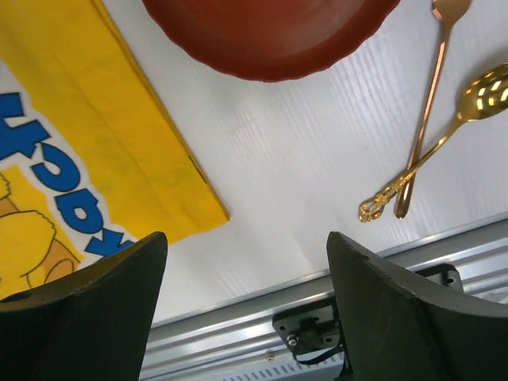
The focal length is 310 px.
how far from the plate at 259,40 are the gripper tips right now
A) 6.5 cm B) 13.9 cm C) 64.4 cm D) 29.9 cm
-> B
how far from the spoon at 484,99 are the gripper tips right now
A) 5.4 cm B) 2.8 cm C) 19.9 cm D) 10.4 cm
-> C
